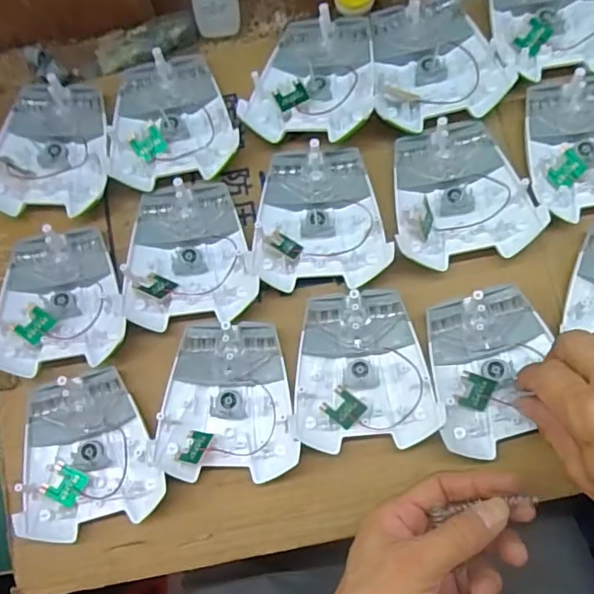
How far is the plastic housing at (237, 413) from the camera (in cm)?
37.2
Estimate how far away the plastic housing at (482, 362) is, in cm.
36.4
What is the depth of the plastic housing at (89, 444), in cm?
37.5
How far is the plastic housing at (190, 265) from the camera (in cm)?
39.3
